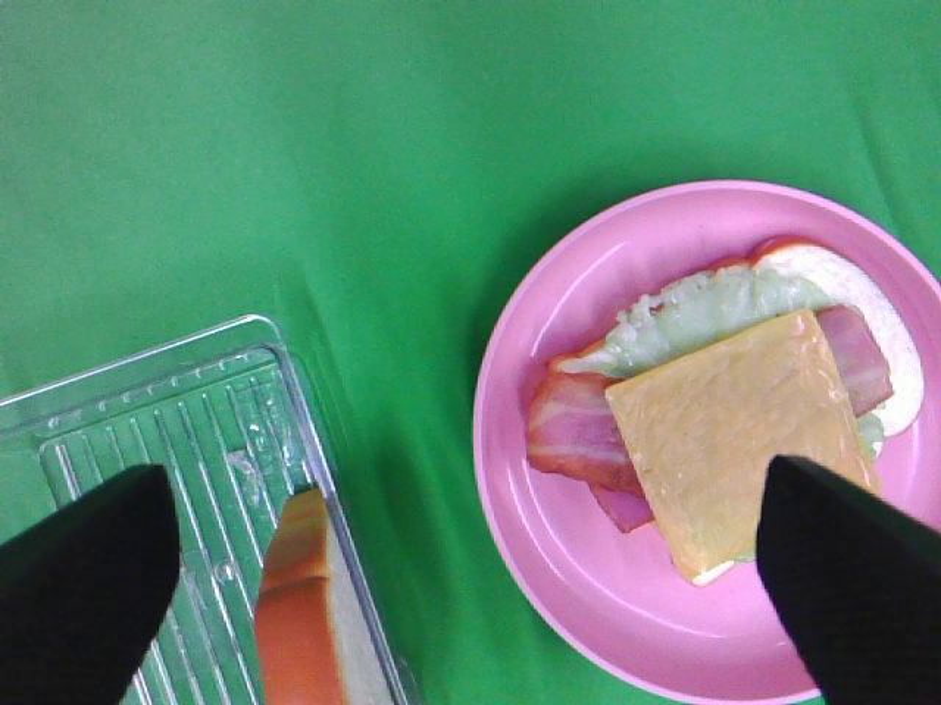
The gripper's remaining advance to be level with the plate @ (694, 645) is 13.5 cm.
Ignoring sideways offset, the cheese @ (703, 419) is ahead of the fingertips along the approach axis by 15.4 cm.
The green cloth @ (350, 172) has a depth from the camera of 32.2 cm.
